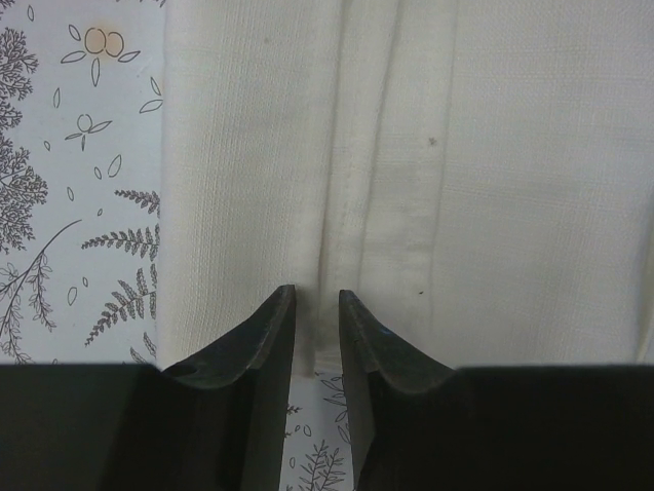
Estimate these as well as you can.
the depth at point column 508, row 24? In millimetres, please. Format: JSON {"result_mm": 130}
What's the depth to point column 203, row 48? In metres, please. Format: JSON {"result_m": 0.135}
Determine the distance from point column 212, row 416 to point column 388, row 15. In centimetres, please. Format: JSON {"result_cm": 13.4}
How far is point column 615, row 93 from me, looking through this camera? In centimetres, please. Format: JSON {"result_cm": 12.5}
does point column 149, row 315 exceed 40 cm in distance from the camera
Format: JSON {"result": false}
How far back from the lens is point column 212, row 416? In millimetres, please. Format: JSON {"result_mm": 47}
